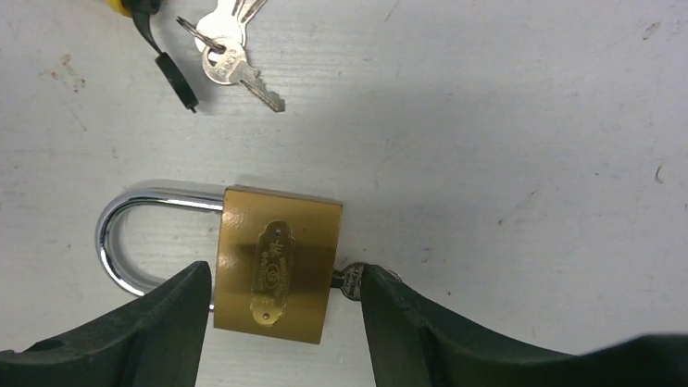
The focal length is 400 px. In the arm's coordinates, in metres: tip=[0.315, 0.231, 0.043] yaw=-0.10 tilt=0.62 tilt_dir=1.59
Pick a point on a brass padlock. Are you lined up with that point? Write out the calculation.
Brass padlock: pixel (280, 226)
Going straight down, the gripper lands at: (289, 252)
Offset right in the image: about -0.004 m
Offset up in the image: about 0.012 m
Image right, in the arm's axes = (cos(yaw), sin(yaw)) = (cos(-0.10), sin(-0.10)) = (0.995, -0.100)
Image up, in the arm's axes = (-sin(yaw), cos(yaw)) = (0.100, 0.995)
Move = offset right * image right + offset up * image up = -0.004 * (0.995, -0.100) + 0.012 * (0.100, 0.995) = (-0.003, 0.012) m
New position = tip + move = (0.315, 0.231) + (-0.003, 0.012) = (0.312, 0.243) m
Distance to move = sqrt((-0.003)^2 + 0.012^2) = 0.012 m
Lined up (within 0.02 m)? 0.012 < 0.02, so yes
